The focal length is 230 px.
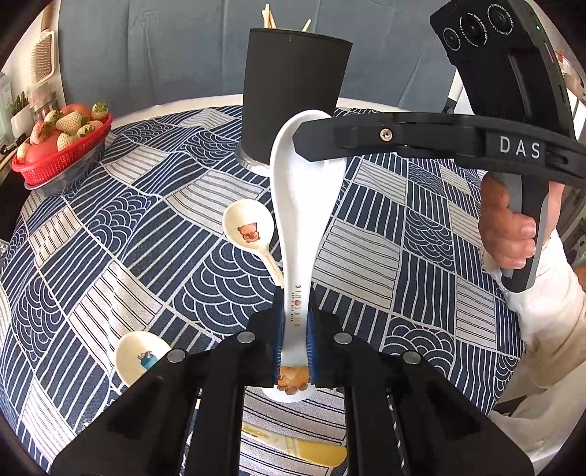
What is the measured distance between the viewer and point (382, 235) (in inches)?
8.34

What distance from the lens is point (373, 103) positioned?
1.804ft

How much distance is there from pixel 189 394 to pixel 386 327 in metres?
0.146

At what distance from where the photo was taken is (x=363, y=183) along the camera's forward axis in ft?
0.870

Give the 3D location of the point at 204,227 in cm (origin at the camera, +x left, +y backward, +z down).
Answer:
(7.6, -18.6, -0.9)

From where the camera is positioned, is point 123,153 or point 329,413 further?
point 123,153

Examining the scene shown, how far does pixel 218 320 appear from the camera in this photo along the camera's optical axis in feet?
0.458

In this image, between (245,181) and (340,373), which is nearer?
(340,373)

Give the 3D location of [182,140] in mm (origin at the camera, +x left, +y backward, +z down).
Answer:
(152, -268, -137)

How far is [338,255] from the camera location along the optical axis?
189mm

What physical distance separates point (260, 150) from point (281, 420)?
0.243 m

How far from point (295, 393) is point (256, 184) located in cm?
19.6

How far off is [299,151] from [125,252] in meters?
0.166

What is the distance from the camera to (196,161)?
24.2 cm

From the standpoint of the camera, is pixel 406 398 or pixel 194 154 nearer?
pixel 406 398

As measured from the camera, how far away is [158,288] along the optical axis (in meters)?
0.144

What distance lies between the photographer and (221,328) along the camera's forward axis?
13.6cm

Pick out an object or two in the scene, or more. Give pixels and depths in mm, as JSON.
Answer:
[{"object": "bear", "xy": [249, 231], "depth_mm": 187}, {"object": "white ceramic spoon", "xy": [304, 216], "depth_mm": 101}, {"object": "patterned blue cloth", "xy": [110, 238], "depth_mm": 160}]
